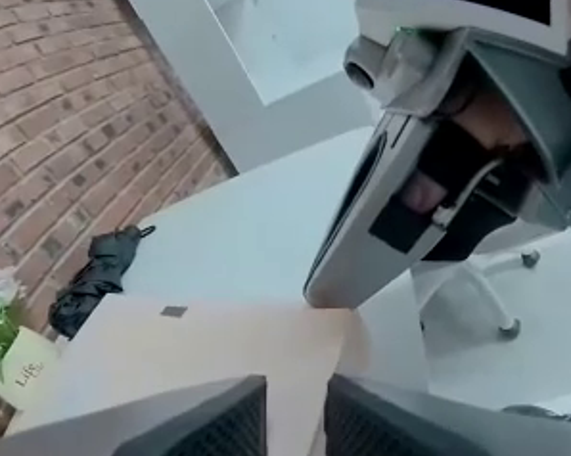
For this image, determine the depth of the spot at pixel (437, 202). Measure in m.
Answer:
about 0.100 meters
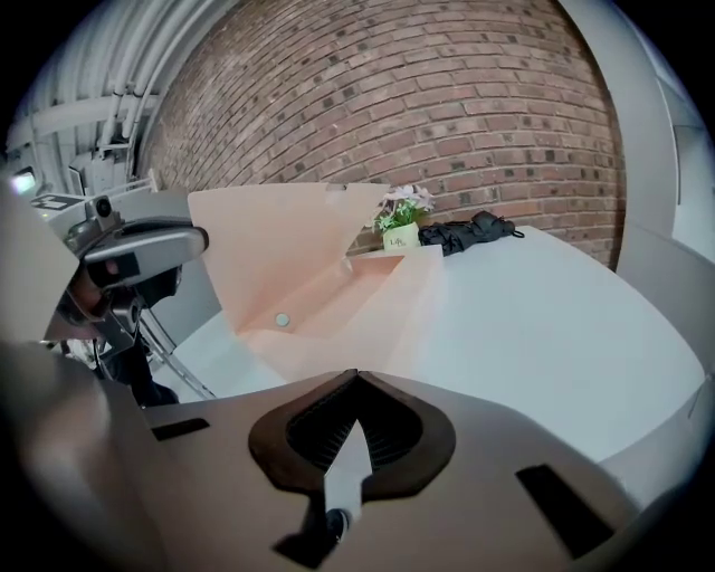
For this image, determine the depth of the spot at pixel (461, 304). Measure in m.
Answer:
about 0.235 meters
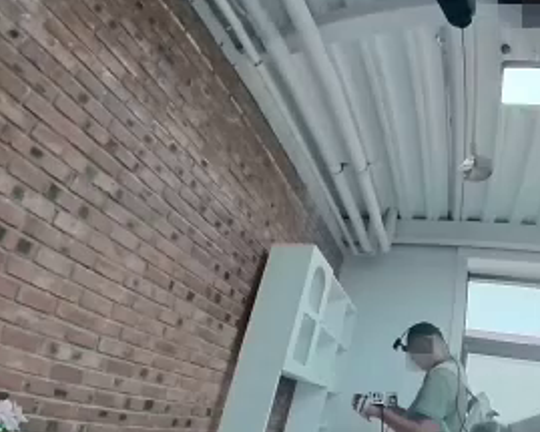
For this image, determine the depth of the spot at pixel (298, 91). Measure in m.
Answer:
about 1.543 meters
